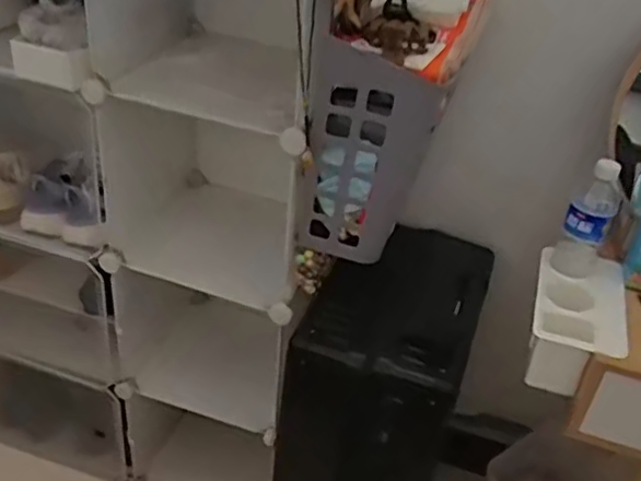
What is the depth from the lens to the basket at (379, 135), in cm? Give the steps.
Opposite edges: (385, 59), (309, 247)
Real size across the view ≈ 29.0 cm
Size in pixels = sqrt((385 - 309)^2 + (247 - 59)^2) = 203 px
Focal length ≈ 690 px
Distance from the camera = focal length * real size / size in pixels = 690 * 29.0 / 203 = 98.6 cm
